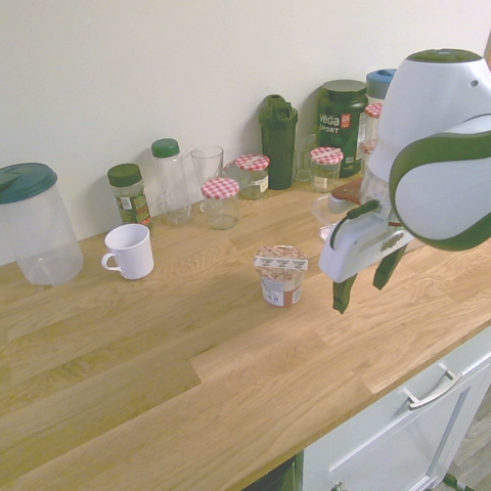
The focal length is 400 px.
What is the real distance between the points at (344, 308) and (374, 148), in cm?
23.2
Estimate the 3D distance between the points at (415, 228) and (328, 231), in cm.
14.1
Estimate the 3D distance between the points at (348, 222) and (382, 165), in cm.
7.3
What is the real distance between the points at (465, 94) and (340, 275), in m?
0.230
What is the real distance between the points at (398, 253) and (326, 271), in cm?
14.7
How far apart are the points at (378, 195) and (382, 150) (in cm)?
5.1
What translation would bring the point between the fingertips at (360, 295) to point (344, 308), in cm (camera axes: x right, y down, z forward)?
-3.3, 1.5, -3.6
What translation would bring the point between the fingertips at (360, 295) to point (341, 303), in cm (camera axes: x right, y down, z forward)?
-3.7, 0.7, -3.6
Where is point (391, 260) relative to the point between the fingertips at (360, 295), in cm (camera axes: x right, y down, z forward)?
3.9, -5.4, -2.1
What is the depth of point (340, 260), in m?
0.472
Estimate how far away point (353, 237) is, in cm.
45.7
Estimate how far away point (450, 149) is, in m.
0.307
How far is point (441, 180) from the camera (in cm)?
31.1
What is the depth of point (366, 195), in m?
0.477
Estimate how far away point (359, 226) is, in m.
0.463
